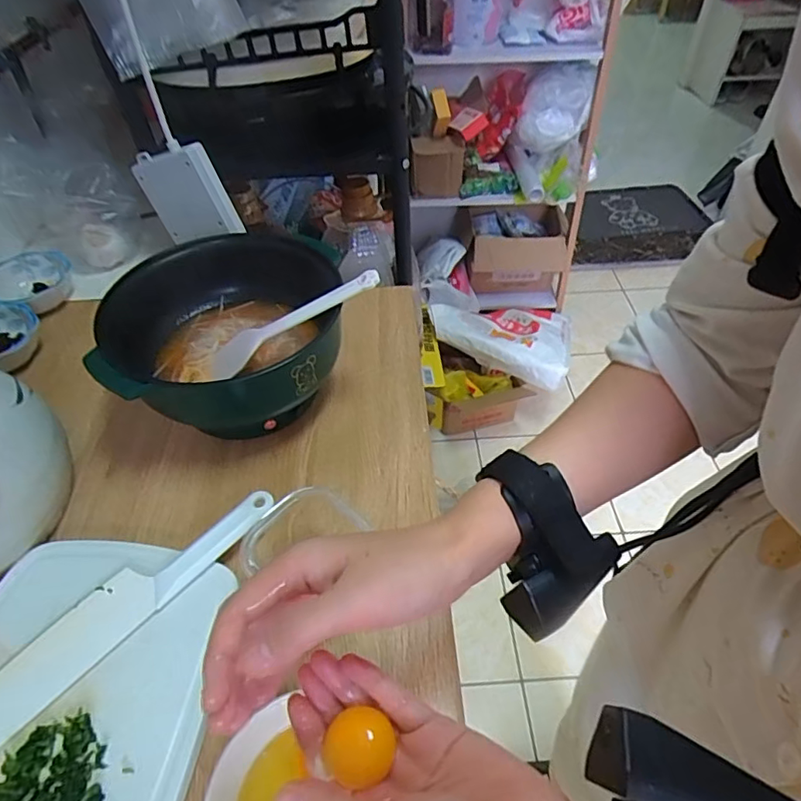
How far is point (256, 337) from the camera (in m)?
0.508
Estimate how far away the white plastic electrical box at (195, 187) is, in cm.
68.9
